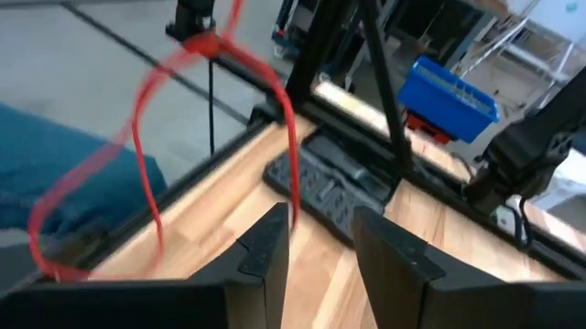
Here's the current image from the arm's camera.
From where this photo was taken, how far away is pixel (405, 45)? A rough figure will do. 289 cm
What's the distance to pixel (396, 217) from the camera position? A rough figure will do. 43 cm
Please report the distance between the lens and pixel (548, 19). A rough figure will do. 342 cm
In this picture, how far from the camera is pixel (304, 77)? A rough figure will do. 48 cm
